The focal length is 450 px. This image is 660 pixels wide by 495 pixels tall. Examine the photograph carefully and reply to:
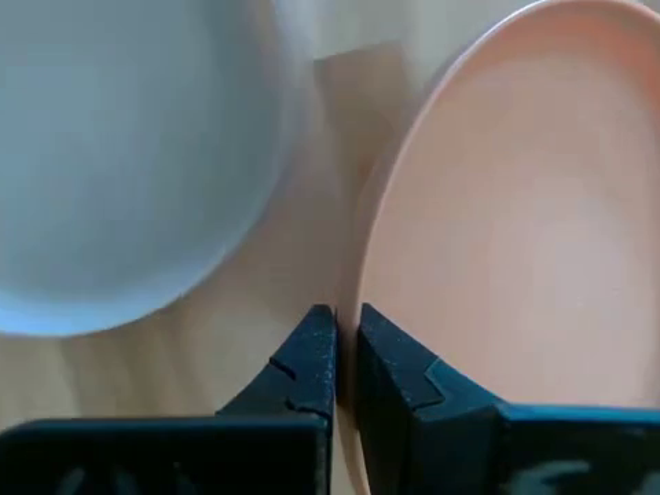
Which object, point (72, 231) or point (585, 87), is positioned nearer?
point (585, 87)

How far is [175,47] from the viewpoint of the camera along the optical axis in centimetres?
17.5

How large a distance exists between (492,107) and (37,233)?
17.5cm

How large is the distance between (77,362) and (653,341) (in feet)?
0.77

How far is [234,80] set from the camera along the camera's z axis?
6.99 inches

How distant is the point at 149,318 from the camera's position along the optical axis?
18.0 cm

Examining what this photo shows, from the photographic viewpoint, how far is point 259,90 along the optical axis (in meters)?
0.18

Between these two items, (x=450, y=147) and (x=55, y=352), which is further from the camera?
(x=55, y=352)

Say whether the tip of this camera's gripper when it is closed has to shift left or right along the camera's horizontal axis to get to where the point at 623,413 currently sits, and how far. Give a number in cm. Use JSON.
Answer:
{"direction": "right", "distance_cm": 2.2}

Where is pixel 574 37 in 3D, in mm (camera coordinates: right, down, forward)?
(74, -64, 141)

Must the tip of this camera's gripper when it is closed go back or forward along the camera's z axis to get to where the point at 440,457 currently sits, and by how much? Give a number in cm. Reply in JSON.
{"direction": "back", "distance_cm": 5.6}

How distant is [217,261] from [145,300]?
32 mm

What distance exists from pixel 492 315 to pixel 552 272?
0.03 meters

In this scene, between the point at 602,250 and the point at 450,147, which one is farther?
the point at 602,250

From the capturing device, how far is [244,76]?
0.18 meters

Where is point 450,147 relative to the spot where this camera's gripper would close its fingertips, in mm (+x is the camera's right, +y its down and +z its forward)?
(31, -47, 21)

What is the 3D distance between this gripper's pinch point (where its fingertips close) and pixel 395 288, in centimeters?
2.3

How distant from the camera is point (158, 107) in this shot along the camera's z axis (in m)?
0.18

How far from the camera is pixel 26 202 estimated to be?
172 mm

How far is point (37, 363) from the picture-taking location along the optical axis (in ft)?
0.58

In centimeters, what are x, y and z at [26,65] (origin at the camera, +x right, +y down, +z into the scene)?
(-12.2, -7.3, 17.0)

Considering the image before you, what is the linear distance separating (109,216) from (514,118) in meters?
0.15

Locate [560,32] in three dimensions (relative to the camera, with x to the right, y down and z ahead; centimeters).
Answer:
(6.9, -6.5, 13.8)

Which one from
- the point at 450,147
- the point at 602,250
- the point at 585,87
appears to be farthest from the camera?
the point at 602,250

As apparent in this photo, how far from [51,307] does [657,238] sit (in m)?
0.24

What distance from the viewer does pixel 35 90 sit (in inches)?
6.72

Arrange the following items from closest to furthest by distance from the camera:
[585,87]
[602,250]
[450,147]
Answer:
1. [450,147]
2. [585,87]
3. [602,250]
